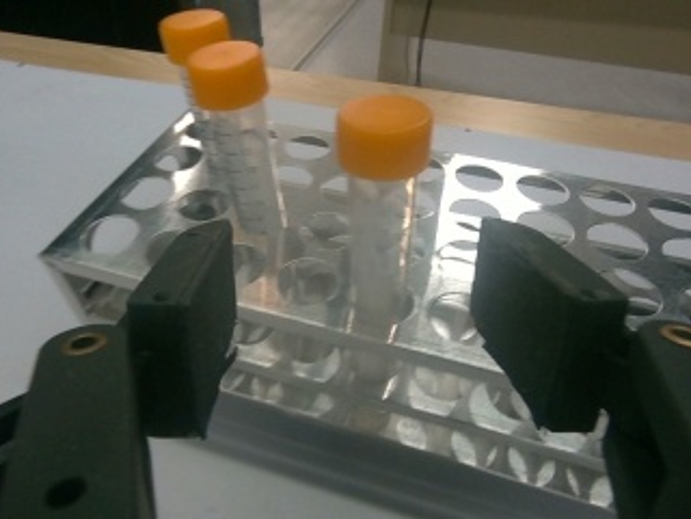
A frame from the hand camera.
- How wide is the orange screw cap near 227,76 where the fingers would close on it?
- 2.0cm
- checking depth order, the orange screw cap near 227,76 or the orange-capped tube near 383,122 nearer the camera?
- the orange-capped tube
